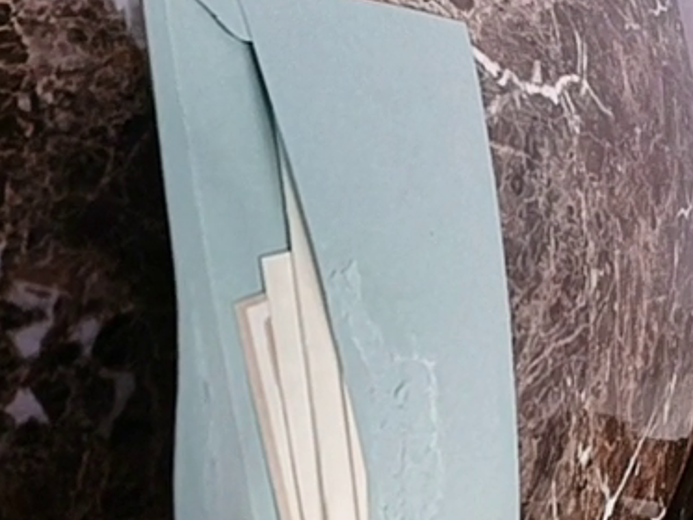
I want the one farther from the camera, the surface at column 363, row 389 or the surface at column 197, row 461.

the surface at column 363, row 389

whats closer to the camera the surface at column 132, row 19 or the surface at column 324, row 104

the surface at column 132, row 19

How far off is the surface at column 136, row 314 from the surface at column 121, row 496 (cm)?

3.2 cm

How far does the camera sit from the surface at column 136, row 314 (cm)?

10.2 cm

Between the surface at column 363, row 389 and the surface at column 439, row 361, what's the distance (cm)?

3.2 cm

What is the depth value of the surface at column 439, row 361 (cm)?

16.9 cm

